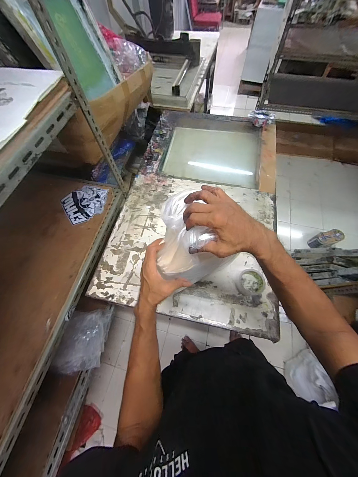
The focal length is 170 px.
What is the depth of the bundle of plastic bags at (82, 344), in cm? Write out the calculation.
Endpoints: (112, 306), (51, 369)
Physical size ~ 44.1 cm
Size in the image = sqrt((112 - 51)**2 + (369 - 306)**2) = 88 px
Distance from the camera = focal length * physical size / size in the image = 170 * 44.1 / 88 = 85.2 cm
